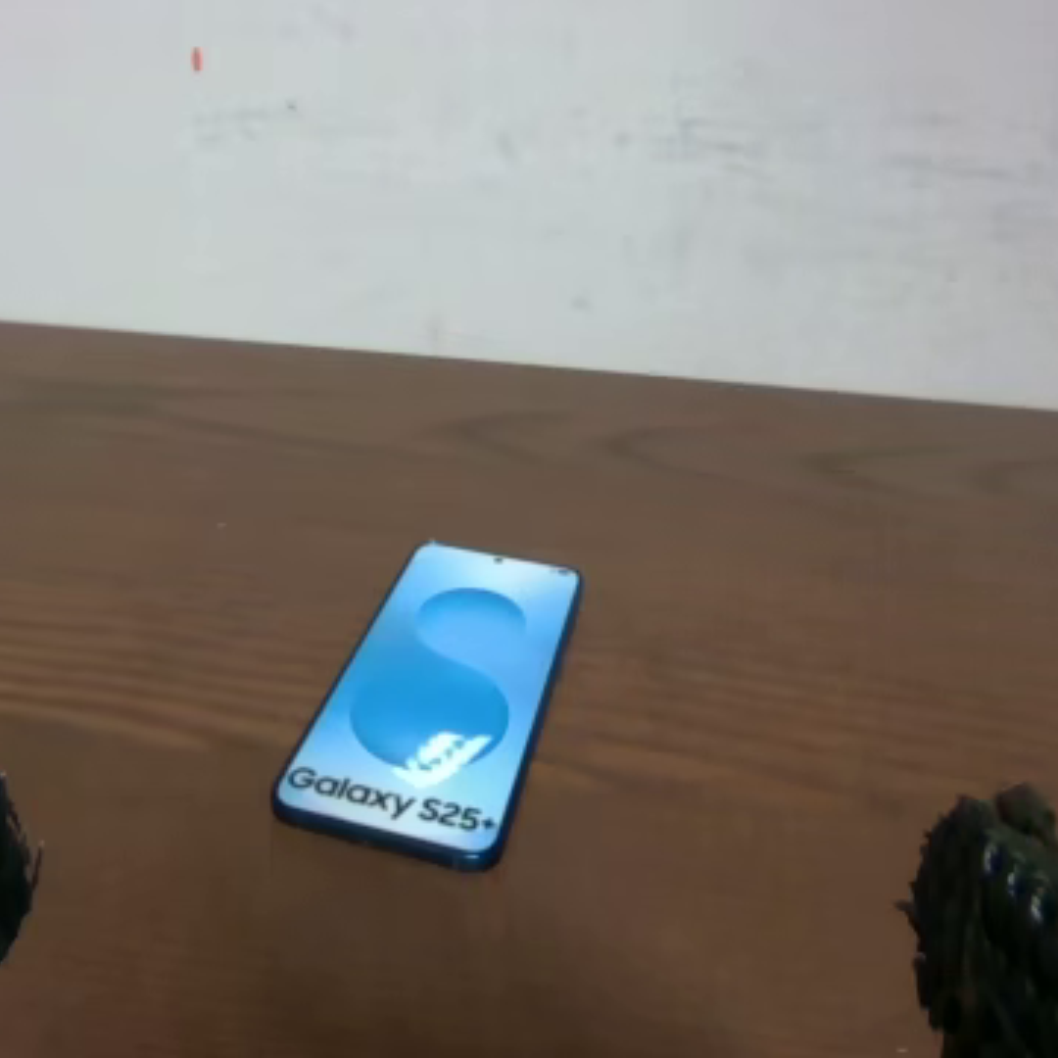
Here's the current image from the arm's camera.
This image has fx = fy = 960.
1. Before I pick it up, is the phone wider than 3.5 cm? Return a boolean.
true
